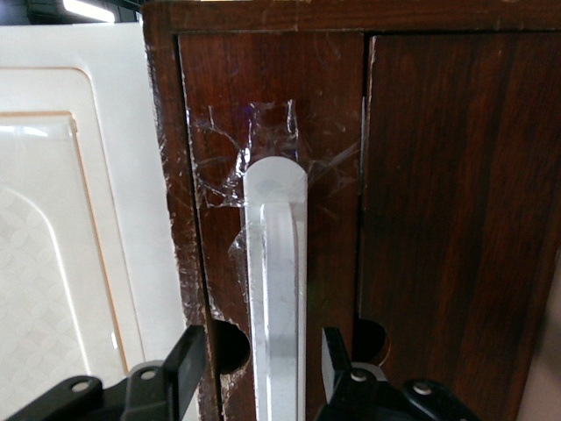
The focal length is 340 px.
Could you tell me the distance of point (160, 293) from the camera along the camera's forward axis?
0.19 meters

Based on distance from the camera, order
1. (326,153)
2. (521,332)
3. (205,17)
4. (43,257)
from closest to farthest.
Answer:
(205,17) → (326,153) → (43,257) → (521,332)

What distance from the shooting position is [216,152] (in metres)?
0.16

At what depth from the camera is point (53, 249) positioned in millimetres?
179

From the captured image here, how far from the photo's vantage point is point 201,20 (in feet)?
0.45

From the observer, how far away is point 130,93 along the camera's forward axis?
0.16 metres

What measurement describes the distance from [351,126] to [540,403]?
21.0 cm

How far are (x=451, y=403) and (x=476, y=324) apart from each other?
0.12 metres

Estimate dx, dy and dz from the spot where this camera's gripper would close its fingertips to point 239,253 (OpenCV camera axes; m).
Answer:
(-0.010, -0.033, 0.011)

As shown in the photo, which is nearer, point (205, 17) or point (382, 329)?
point (205, 17)

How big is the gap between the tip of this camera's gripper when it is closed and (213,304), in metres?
0.03

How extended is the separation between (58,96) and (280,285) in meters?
0.13

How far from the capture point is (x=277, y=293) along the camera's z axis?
0.15 m

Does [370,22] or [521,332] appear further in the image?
[521,332]

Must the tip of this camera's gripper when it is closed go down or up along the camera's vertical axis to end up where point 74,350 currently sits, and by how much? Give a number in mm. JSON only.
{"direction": "down", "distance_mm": 28}

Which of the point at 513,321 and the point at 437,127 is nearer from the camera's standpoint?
the point at 437,127

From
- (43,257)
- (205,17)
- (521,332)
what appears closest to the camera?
(205,17)

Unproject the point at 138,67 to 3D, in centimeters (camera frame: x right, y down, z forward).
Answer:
(-6.5, -6.7, 15.2)

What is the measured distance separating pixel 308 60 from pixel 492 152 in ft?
0.32

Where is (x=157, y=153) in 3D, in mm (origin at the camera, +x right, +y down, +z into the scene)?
(-61, -30, 165)

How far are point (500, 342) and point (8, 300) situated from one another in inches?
11.28

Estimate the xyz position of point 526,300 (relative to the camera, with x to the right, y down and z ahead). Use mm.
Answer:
(141, 49, 196)

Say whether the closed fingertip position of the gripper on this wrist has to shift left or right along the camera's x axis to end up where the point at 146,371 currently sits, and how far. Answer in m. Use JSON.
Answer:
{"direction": "left", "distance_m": 0.032}

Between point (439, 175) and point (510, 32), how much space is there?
0.216 ft

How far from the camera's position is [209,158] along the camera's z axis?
0.519 ft

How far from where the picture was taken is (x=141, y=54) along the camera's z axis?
0.495 feet

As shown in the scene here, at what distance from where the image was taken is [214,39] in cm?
14.1
